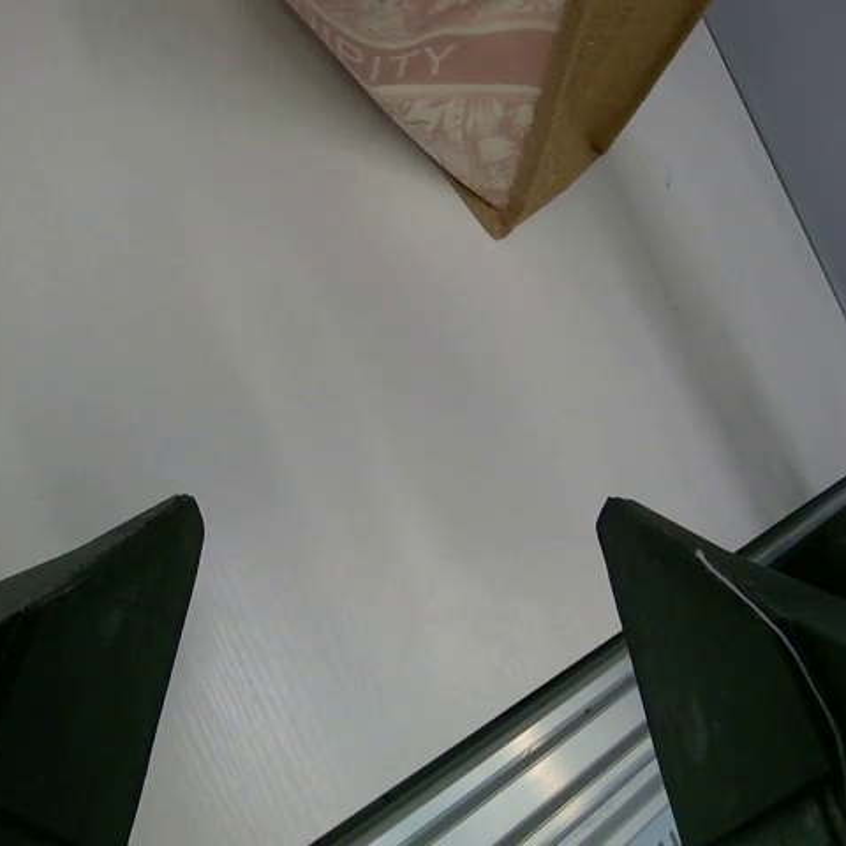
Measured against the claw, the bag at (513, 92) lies right.
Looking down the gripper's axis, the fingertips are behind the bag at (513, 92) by 0.333 m.
